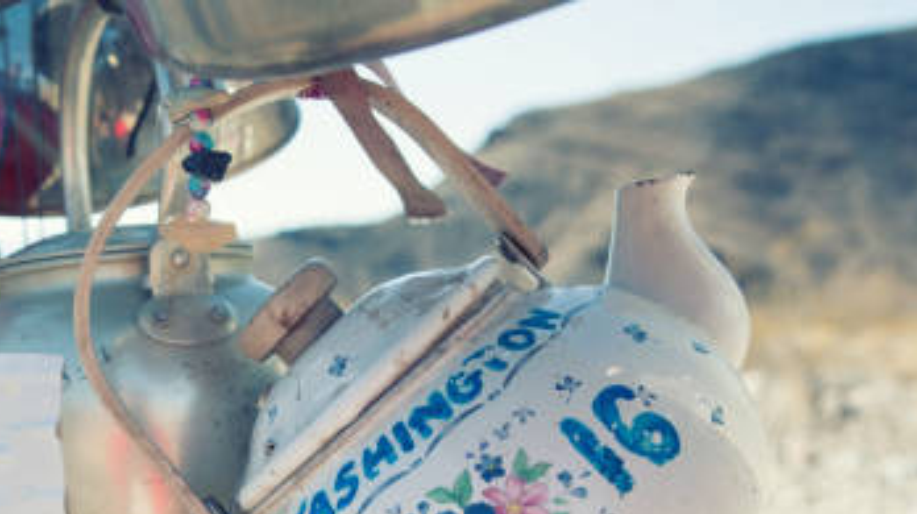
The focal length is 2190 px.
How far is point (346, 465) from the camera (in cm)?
77.7
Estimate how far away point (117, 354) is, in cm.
86.7
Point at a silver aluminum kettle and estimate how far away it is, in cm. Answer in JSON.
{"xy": [93, 459], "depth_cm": 86.6}
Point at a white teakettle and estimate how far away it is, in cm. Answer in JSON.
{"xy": [499, 491], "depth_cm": 74.6}
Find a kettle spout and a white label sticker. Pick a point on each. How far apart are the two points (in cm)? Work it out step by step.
Kettle spout: at (675, 264), depth ≈ 80.2 cm
White label sticker: at (9, 449), depth ≈ 87.6 cm
Offset in the image plane ≈ 25.9 cm
Depth offset = 87.6 - 80.2 = 7.4 cm
Straight-line distance = √(offset in the image plane² + depth offset²) = √(25.9² + 7.4²) = 26.9 cm
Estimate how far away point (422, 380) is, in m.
0.773
